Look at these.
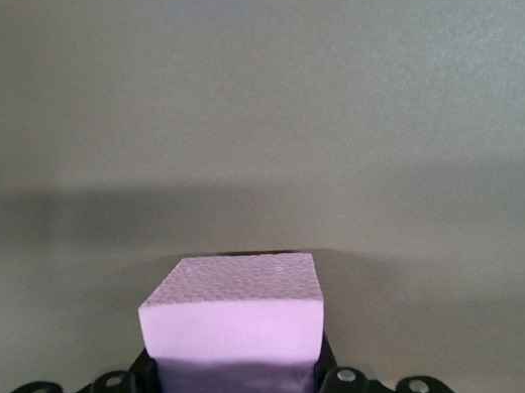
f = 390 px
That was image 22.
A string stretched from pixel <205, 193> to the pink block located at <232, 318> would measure 3.5 inches.
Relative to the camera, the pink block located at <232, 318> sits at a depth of 4.7 inches.
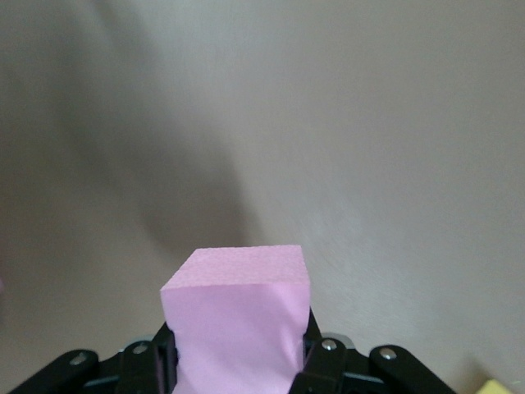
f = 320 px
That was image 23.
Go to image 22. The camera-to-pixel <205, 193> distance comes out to 7.8 inches.
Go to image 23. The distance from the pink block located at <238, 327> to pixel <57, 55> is 10.9 inches.
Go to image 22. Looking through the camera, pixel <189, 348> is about 4.8 inches away.
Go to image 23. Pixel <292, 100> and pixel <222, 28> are 3.3 inches apart.
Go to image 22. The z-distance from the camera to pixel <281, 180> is 7.5 inches.
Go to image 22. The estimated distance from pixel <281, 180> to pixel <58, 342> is 6.3 inches.
